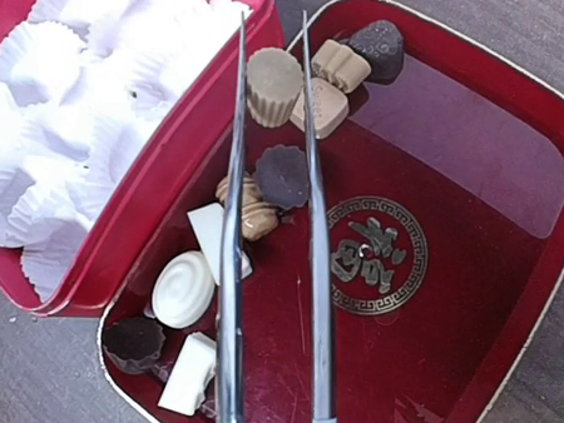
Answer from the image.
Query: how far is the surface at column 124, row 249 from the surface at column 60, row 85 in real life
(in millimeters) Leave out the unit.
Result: 127
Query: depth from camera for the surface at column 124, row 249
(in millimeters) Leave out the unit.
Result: 178
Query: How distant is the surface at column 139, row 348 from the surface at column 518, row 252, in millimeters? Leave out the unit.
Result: 183
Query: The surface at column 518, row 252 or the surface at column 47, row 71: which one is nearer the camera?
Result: surface at column 518, row 252
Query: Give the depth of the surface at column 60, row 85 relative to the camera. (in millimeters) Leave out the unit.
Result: 230
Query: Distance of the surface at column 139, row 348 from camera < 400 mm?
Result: Yep.
